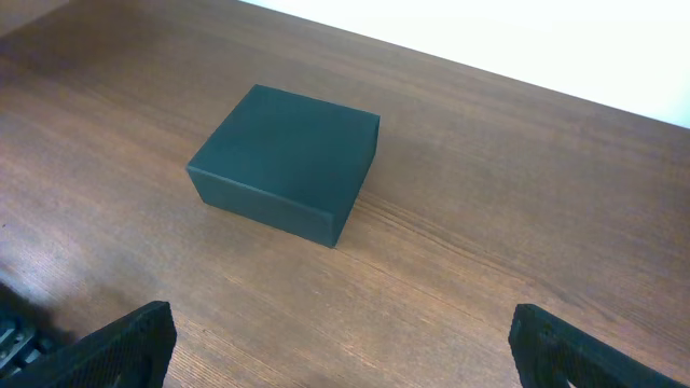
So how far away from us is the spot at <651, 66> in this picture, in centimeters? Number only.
57.2
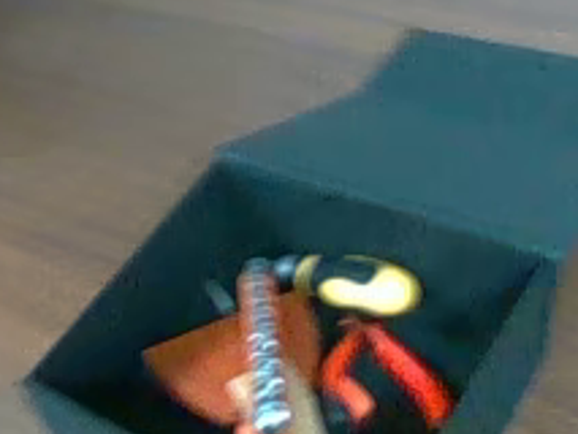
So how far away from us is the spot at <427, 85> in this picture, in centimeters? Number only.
67.1
